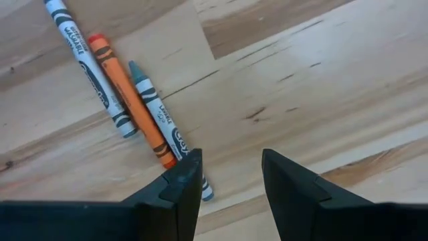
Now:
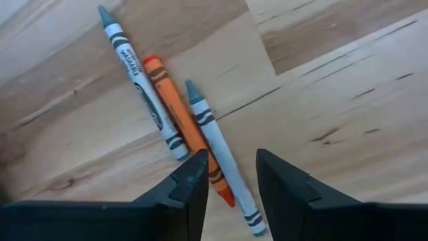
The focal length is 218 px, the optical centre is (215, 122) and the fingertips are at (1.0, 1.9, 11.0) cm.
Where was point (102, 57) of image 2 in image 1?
[44, 33]
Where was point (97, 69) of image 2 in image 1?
[38, 46]
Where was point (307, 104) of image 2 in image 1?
[241, 86]
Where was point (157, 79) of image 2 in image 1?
[103, 58]
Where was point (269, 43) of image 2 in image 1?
[209, 30]
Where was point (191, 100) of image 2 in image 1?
[135, 79]
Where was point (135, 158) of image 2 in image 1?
[81, 138]
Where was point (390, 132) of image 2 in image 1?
[306, 110]
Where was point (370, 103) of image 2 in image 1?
[291, 86]
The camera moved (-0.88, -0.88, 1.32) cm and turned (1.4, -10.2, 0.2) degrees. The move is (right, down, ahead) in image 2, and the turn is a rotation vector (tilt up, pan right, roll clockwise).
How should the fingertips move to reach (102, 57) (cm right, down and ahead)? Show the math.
In image 1: (44, 33)
Lens distortion: small
Corrected for the turn = (44, 33) rotated by (-1.4, 10.2, -0.2) degrees = (100, 49)
Disparity in y = 49 - 57 = -8 px, too small to triangulate
Depth ~ 12.0 cm
Right of the camera = (x - centre x) * depth / focal length = (102 - 215) * 12.0 / 218 = -6.2 cm
Down from the camera = (y - centre y) * depth / focal length = (57 - 122) * 12.0 / 218 = -3.6 cm
From the fingertips = (right, down, depth) - fingertips = (-6.2, -3.6, 12.0) - (1.0, 1.9, 11.0) = (-7.2, -5.5, 1.0) cm
Is that point where the fingertips would close? no
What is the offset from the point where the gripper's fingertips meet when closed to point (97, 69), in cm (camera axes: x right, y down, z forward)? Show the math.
In image 1: (38, 46)
Lens distortion: small
Corrected for the turn = (38, 46) rotated by (-1.4, 10.2, -0.2) degrees = (96, 61)
Disparity in y = 61 - 69 = -8 px, too small to triangulate
Depth ~ 12.2 cm
Right of the camera = (x - centre x) * depth / focal length = (97 - 215) * 12.2 / 218 = -6.6 cm
Down from the camera = (y - centre y) * depth / focal length = (69 - 122) * 12.2 / 218 = -3.0 cm
From the fingertips = (right, down, depth) - fingertips = (-6.6, -3.0, 12.2) - (1.0, 1.9, 11.0) = (-7.6, -4.9, 1.2) cm
Is that point where the fingertips would close? no
